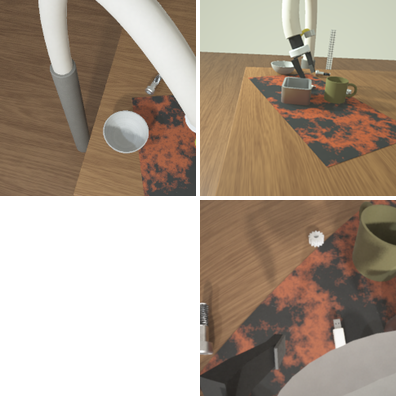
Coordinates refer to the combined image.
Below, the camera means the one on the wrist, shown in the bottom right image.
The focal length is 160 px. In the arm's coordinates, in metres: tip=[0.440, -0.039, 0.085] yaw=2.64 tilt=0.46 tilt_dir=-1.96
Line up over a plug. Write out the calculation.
Plug: at (338, 334)
Spot straight below the gripper: (337, 347)
Gap right in the picture ≈ 0.001 m
Gap up in the picture ≈ 0.017 m
Picture right, in the arm's axes = (cos(yaw), sin(yaw)) = (cos(2.64), sin(2.64)) = (-0.877, 0.481)
Picture up, in the arm's axes = (-sin(yaw), cos(yaw)) = (-0.481, -0.877)
Move = gap right * picture right + gap up * picture up = 0.001 * (-0.877, 0.481) + 0.017 * (-0.481, -0.877) = (-0.009, -0.014) m
Target = tip + move = (0.440, -0.039) + (-0.009, -0.014) = (0.431, -0.053) m
Length of the move = sqrt((-0.009)^2 + (-0.014)^2) = 0.017 m
Lined up before the move (within 0.02 m)? 0.017 < 0.02, so yes
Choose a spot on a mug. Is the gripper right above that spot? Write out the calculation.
Mug: at (377, 252)
Spot straight below the gripper: (337, 347)
Gap right in the picture ≈ 0.046 m
Gap up in the picture ≈ 0.098 m
Picture right, in the arm's axes = (cos(yaw), sin(yaw)) = (cos(2.64), sin(2.64)) = (-0.877, 0.481)
Picture up, in the arm's axes = (-sin(yaw), cos(yaw)) = (-0.481, -0.877)
Move = gap right * picture right + gap up * picture up = 0.046 * (-0.877, 0.481) + 0.098 * (-0.481, -0.877) = (-0.087, -0.064) m
Target = tip + move = (0.440, -0.039) + (-0.087, -0.064) = (0.353, -0.103) m
Length of the move = sqrt((-0.087)^2 + (-0.064)^2) = 0.108 m
Lined up (within 0.02 m)? 0.108 >= 0.02, so no
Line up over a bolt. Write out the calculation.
Bolt: at (202, 331)
Spot straight below the gripper: (337, 347)
Gap right in the picture ≈ -0.178 m
Gap up in the picture ≈ 0.005 m
Picture right, in the arm's axes = (cos(yaw), sin(yaw)) = (cos(2.64), sin(2.64)) = (-0.877, 0.481)
Picture up, in the arm's axes = (-sin(yaw), cos(yaw)) = (-0.481, -0.877)
Move = gap right * picture right + gap up * picture up = -0.178 * (-0.877, 0.481) + 0.005 * (-0.481, -0.877) = (0.154, -0.090) m
Target = tip + move = (0.440, -0.039) + (0.154, -0.090) = (0.594, -0.129) m
Length of the move = sqrt(0.154^2 + (-0.090)^2) = 0.178 m
Lined up before the move (within 0.02 m)? 0.178 >= 0.02, so no
